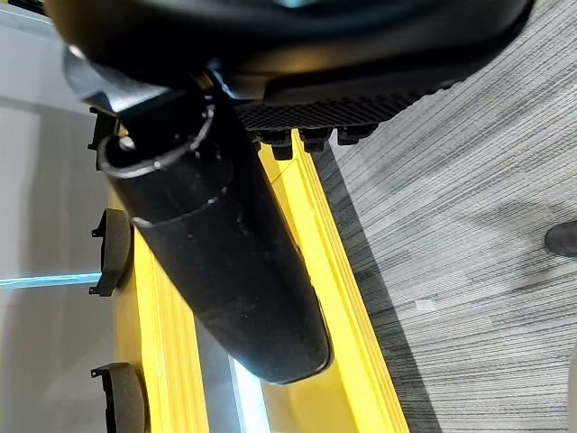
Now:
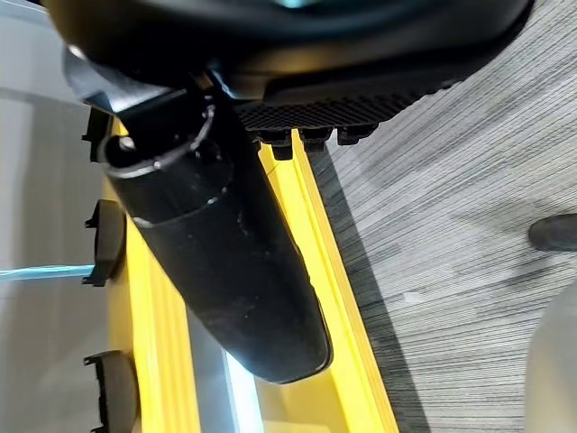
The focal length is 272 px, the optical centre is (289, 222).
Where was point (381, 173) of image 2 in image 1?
[389, 179]
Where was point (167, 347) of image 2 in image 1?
[176, 360]
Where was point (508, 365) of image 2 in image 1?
[527, 376]
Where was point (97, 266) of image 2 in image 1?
[104, 276]
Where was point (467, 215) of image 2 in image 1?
[480, 220]
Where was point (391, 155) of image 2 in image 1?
[399, 160]
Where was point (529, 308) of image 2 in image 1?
[548, 317]
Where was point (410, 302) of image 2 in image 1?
[422, 310]
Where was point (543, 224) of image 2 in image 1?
[560, 229]
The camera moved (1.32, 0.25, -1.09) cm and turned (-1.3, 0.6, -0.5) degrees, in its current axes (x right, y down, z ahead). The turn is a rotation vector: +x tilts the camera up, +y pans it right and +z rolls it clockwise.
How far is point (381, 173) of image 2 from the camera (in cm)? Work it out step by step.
Match in image 1: (389, 179)
Lens distortion: small
Without the rotation = (389, 179) rotated by (1.3, -0.6, 0.5) degrees = (387, 174)
Shift in x = 387 - 381 = 6 px, too small to triangulate
Depth by eye: about 85.2 cm
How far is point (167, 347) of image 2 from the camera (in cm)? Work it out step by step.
Match in image 1: (176, 360)
Lens distortion: small
Without the rotation = (176, 360) rotated by (1.3, -0.6, 0.5) degrees = (173, 352)
Shift in x = 173 - 167 = 6 px, too small to triangulate
Depth by eye: about 40.5 cm
